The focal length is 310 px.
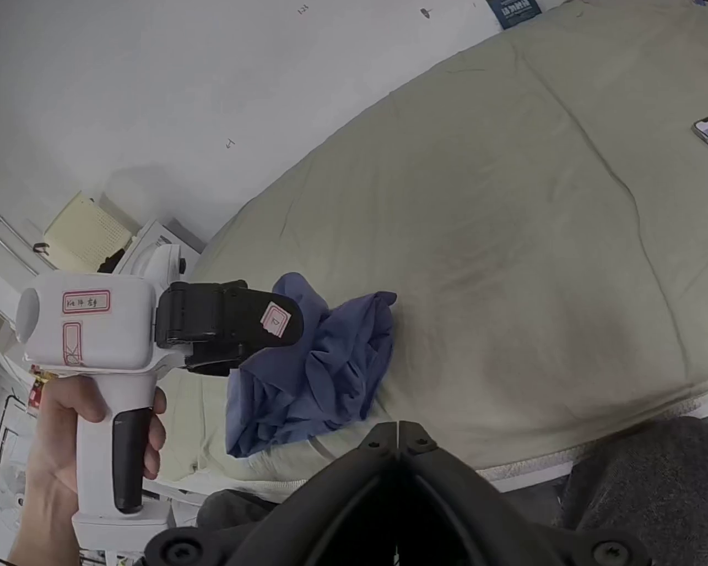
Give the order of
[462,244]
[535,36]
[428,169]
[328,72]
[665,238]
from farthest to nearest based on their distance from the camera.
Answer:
[328,72] → [535,36] → [428,169] → [462,244] → [665,238]

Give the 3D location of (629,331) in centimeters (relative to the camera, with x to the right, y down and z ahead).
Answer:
(19.5, 3.4, 16.2)

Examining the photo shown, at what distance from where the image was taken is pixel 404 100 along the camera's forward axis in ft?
2.630

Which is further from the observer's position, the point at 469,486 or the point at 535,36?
the point at 535,36

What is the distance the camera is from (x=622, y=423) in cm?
14.3

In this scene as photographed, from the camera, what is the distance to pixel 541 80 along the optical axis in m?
0.401

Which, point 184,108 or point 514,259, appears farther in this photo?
point 184,108

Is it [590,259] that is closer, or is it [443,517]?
[443,517]

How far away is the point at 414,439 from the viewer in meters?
0.090

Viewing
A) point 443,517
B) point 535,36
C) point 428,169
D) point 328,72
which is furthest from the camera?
point 328,72

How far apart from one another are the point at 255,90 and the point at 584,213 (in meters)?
1.332

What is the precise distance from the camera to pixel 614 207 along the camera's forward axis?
21.5 cm

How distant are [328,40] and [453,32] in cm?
46.6

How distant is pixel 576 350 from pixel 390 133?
639mm

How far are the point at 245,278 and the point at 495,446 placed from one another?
67.2cm

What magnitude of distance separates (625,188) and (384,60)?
110.7cm

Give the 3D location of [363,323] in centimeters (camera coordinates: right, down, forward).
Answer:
(0.9, 3.6, 28.1)

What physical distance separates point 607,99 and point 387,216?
1.216 ft

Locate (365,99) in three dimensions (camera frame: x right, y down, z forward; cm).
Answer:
(2.7, -74.1, 113.2)

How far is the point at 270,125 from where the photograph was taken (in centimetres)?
124.6

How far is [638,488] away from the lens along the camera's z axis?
9.6 cm

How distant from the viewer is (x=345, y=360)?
0.273 meters

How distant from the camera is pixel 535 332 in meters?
0.218
